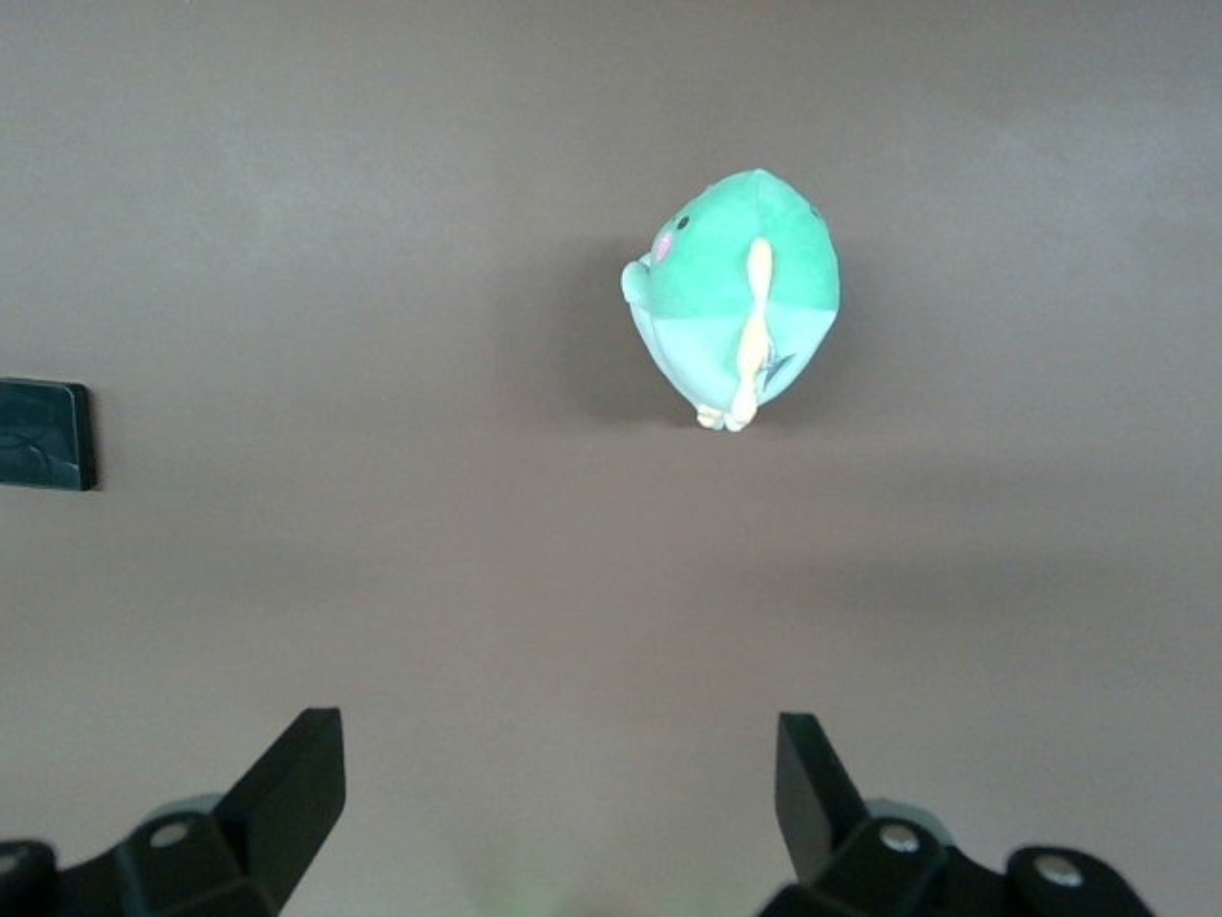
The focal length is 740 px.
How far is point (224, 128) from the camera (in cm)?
52.8
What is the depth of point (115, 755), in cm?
64.3
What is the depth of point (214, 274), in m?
0.551
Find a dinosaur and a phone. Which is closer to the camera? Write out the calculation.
Dinosaur: at (743, 291), depth ≈ 36.7 cm
Phone: at (42, 432), depth ≈ 56.7 cm
Compare the depths: 36.7 < 56.7
Closer to the camera: dinosaur
